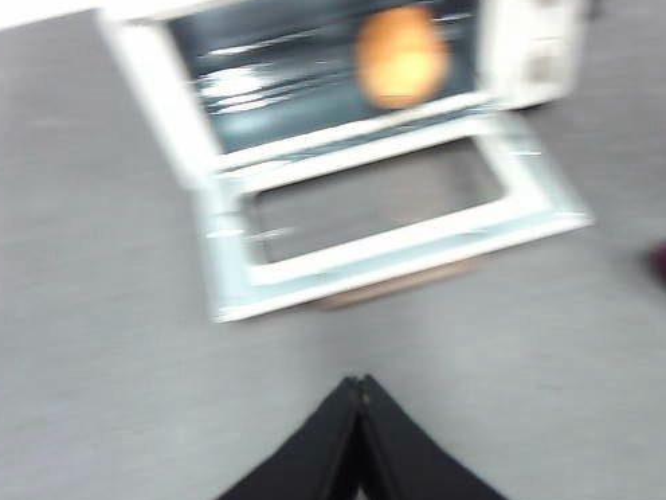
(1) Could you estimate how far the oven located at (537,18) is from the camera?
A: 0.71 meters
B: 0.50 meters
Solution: B
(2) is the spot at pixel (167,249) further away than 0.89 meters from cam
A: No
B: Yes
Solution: A
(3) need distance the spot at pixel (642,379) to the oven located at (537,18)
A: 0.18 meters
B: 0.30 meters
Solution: B
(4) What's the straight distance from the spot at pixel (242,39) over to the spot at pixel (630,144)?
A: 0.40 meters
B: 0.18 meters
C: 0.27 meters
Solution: A
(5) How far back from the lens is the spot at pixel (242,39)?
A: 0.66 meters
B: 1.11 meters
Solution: A
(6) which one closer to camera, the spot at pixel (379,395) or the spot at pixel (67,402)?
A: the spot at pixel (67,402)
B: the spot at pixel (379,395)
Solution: B
